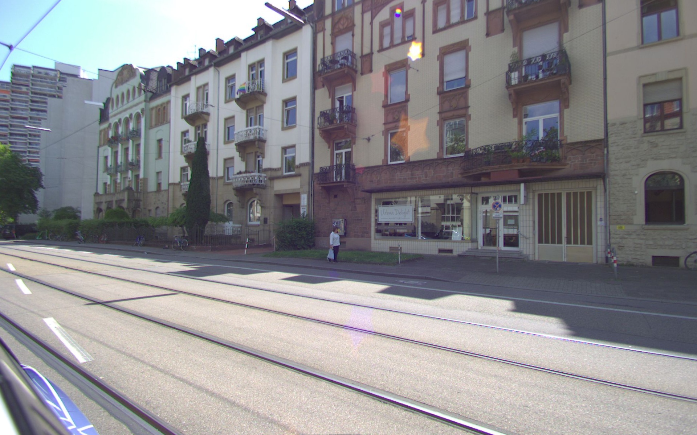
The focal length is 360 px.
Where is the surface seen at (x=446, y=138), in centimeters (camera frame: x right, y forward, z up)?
(554, 1946, 407)

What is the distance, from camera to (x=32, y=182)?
53677mm

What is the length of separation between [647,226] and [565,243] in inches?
113

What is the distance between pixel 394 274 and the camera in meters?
12.9

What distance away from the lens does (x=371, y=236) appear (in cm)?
2169

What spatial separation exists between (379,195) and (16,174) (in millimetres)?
61103

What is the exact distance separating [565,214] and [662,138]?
4262mm

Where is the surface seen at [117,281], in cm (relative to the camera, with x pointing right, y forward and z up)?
(-610, 977, -172)

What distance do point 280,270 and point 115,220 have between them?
2747 centimetres

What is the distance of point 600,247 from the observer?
1487 centimetres

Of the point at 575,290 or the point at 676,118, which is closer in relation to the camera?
the point at 575,290

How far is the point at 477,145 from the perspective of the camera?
18145 millimetres

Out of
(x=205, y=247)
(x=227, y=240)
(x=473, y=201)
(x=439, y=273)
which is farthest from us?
(x=227, y=240)

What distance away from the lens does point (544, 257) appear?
53.7ft

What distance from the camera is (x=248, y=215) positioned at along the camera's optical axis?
95.0ft

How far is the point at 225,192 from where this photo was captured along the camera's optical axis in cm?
3124

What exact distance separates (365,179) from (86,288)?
16022 millimetres

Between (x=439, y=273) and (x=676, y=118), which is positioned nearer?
(x=439, y=273)

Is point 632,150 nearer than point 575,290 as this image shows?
No

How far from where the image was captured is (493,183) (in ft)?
55.4

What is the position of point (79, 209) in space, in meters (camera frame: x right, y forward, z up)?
(-43.15, 59.21, 1.05)

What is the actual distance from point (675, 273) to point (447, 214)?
459 inches

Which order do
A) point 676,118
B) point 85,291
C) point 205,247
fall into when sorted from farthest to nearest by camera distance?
point 205,247 → point 676,118 → point 85,291
